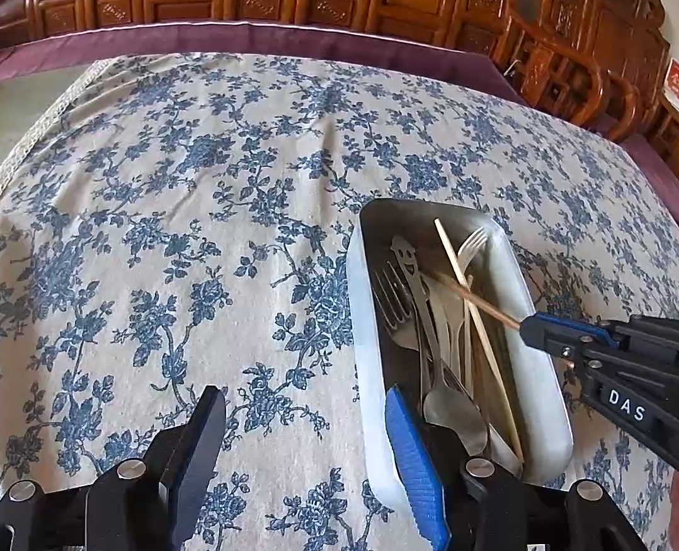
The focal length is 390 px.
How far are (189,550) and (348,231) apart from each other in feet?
0.87

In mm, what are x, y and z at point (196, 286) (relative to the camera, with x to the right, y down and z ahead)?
(-103, 7, 268)

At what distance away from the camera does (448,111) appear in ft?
1.69

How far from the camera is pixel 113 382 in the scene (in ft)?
0.69

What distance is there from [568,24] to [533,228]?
3.975ft

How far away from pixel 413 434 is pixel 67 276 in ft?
0.92

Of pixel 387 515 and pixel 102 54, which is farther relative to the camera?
pixel 102 54

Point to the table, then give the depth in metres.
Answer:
(157, 222), 0.293 metres

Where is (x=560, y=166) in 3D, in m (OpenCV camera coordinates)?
(0.337, -0.167, 0.502)

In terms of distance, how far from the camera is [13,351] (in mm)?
199

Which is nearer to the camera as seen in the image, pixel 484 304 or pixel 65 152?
pixel 484 304

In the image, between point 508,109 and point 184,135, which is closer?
point 184,135

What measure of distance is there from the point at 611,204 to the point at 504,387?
16.34 inches

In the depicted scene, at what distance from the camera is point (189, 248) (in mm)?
287

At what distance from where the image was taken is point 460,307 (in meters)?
0.27

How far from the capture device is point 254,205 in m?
0.33

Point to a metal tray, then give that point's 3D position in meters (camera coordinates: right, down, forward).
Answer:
[544, 367], at (0.136, 0.058, 0.225)

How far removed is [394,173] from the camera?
39.2 cm

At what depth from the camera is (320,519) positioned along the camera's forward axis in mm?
190
